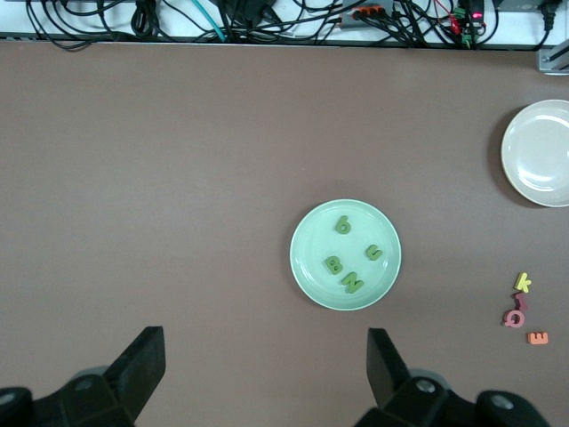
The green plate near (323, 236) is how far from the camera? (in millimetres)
641
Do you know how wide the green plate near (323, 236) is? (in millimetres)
199
